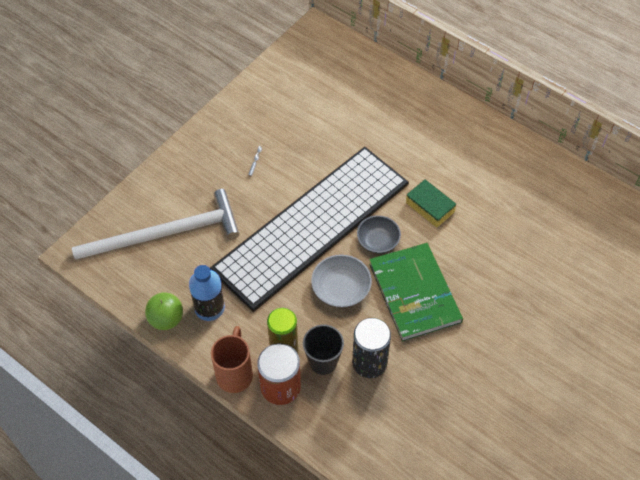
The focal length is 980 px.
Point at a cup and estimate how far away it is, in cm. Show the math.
Location: (323, 348)
Endpoints: (314, 370), (329, 325)
Span in pixels = sqrt((329 - 314)^2 + (370 - 325)^2) = 47 px
Physical span: about 8.5 cm
Distance from the camera = focal length * physical span / span in pixels = 980 * 8.5 / 47 = 177.2 cm
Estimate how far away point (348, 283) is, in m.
1.911
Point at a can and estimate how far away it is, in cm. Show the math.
Location: (371, 347)
Endpoints: (353, 346), (389, 349)
Span in pixels = sqrt((389 - 353)^2 + (349 - 346)^2) = 36 px
Physical span: about 6.6 cm
Distance from the camera = focal length * physical span / span in pixels = 980 * 6.6 / 36 = 179.7 cm
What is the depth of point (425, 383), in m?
1.802
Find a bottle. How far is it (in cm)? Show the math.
Location: (206, 293)
Endpoints: (191, 296), (221, 289)
Span in pixels = sqrt((221 - 191)^2 + (296 - 289)^2) = 31 px
Physical span: about 5.7 cm
Distance from the camera = focal length * physical span / span in pixels = 980 * 5.7 / 31 = 180.2 cm
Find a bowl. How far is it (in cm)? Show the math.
Location: (378, 234)
Endpoints: (357, 234), (400, 234)
Span in pixels = 400 - 357 = 43 px
Physical span: about 8.6 cm
Distance from the camera = focal length * physical span / span in pixels = 980 * 8.6 / 43 = 196.0 cm
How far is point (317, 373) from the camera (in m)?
1.812
